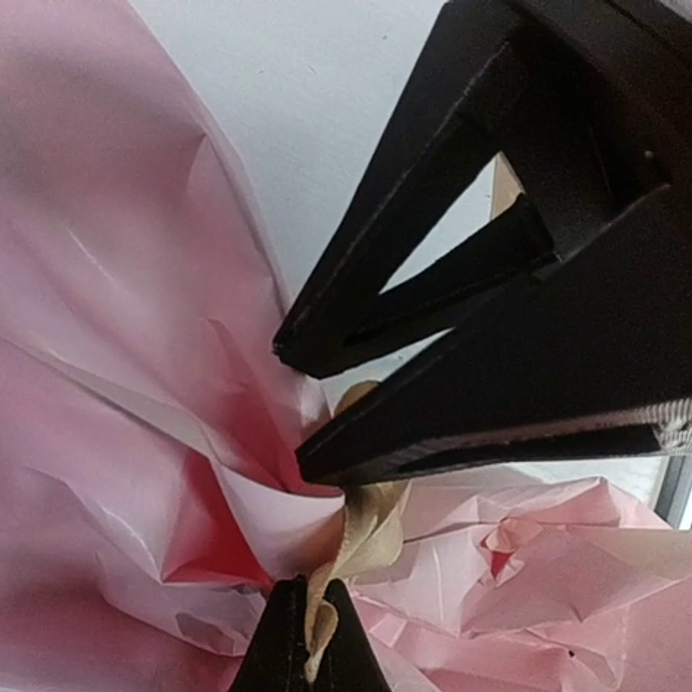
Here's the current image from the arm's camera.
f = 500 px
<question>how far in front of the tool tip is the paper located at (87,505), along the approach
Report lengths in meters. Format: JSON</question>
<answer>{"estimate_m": 0.010}</answer>
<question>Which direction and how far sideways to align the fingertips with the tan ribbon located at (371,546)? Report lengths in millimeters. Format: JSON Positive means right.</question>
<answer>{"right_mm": 11}</answer>
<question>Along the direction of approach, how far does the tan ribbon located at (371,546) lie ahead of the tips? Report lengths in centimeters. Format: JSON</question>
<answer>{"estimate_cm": 0.6}</answer>
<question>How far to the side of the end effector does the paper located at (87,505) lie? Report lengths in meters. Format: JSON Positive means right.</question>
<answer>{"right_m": -0.050}</answer>
